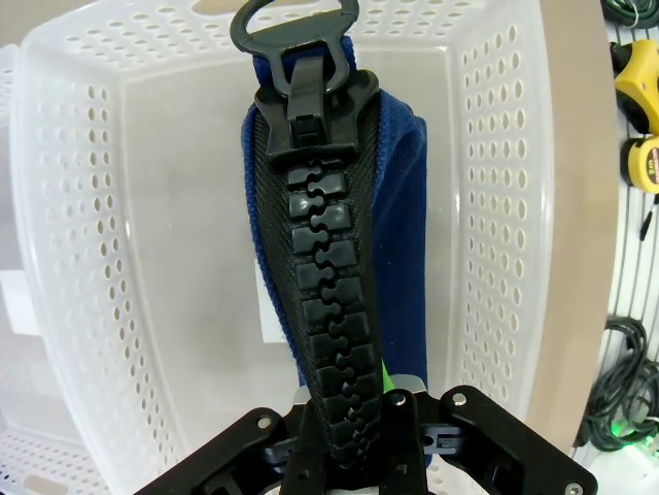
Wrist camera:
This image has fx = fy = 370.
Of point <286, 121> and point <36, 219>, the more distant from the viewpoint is point <36, 219>.
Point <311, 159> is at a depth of 7.9 centimetres.
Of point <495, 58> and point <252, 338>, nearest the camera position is point <495, 58>.
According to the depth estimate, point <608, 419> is 38.1 centimetres from the camera.
